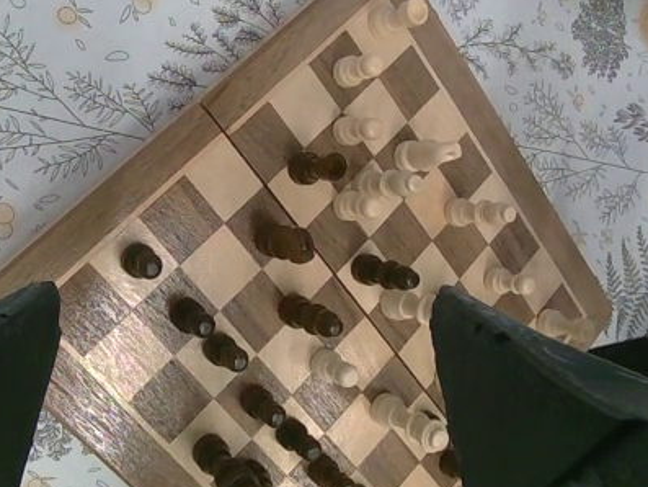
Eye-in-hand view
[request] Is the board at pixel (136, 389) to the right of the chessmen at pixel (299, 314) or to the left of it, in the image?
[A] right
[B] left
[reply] B
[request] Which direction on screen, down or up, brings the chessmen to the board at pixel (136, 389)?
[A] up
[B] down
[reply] B
